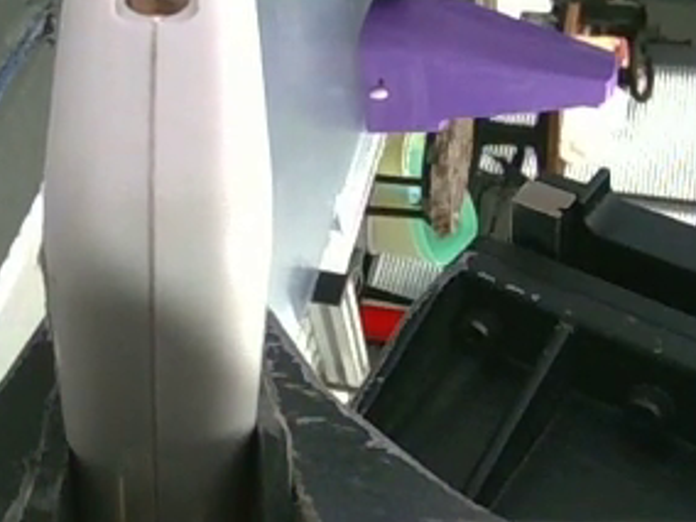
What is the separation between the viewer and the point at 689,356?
0.168 m

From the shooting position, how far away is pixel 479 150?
14.143 feet

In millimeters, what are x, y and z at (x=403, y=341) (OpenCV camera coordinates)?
(8, 13, 181)

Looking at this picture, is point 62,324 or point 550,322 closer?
point 62,324

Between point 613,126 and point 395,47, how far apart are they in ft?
10.383

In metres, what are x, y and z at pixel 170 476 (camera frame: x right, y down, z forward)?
(-0.015, 0.018, 0.089)

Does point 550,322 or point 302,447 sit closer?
point 302,447

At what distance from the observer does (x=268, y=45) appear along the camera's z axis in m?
0.678

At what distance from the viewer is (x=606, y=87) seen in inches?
34.01

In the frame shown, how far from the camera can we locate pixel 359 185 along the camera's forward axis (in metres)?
0.957

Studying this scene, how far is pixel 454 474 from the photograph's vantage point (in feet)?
0.565

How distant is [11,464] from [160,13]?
1.54 inches

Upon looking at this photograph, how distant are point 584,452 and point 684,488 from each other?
0.048 feet

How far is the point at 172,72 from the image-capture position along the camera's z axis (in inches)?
3.17

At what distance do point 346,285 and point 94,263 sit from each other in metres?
0.783

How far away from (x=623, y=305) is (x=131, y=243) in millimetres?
118

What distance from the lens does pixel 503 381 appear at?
18.4cm

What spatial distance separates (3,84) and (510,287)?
0.870 feet

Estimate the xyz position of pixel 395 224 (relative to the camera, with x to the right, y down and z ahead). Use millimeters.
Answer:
(117, -105, 2945)

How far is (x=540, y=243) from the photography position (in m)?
0.188
